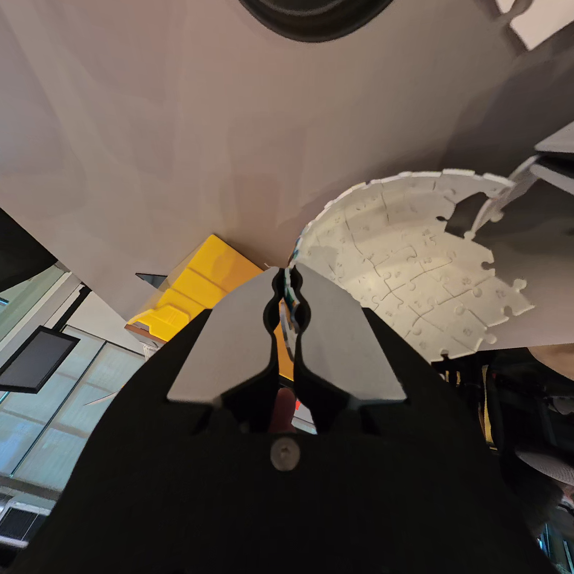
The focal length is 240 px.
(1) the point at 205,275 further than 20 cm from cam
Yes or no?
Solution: yes
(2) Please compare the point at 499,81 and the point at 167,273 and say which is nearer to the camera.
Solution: The point at 499,81 and the point at 167,273 differ in depth, and the closer of them is the point at 499,81.
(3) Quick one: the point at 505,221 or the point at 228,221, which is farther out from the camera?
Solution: Of the point at 228,221 and the point at 505,221, the more remote from the camera is the point at 228,221.
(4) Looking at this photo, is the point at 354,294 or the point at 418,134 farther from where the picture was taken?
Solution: In terms of distance to the camera, between the point at 354,294 and the point at 418,134 the larger belongs to the point at 354,294.
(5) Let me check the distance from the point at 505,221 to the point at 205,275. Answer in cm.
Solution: The 3D distance between the point at 505,221 and the point at 205,275 comes to 23.4 cm.
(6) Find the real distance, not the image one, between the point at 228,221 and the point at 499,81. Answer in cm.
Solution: The segment joining the point at 228,221 and the point at 499,81 has a length of 19.9 cm.
